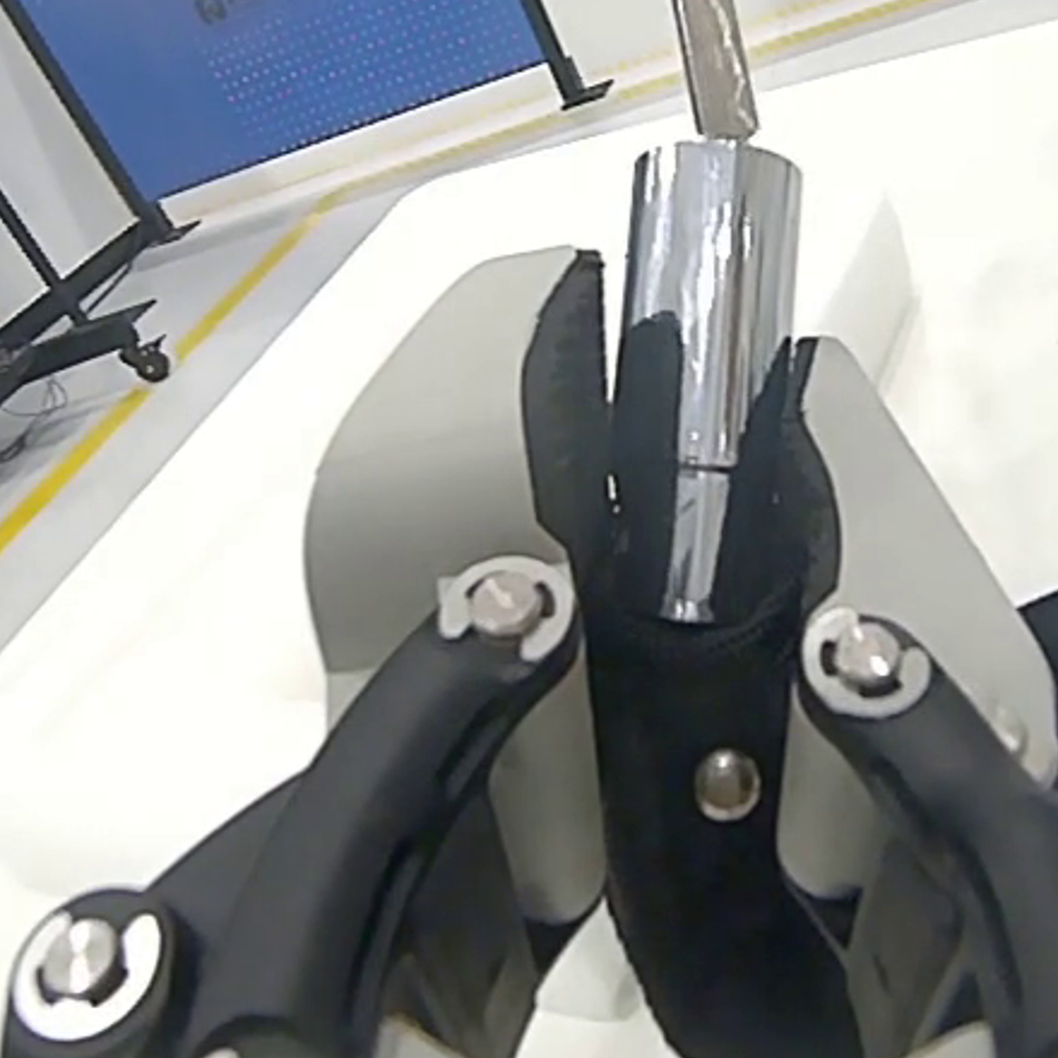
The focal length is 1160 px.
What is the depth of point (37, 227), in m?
3.426
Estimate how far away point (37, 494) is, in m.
2.346
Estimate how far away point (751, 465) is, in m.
0.115
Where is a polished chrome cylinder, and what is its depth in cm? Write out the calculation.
Pixel: (715, 203)
Opposite edges: (681, 621), (722, 140)
Span in the image = sqrt((722 - 681)^2 + (621 - 140)^2) = 483 px
Real span: about 5.1 cm
Distance = focal length * real span / span in the image = 1160 * 5.1 / 483 = 12.2 cm
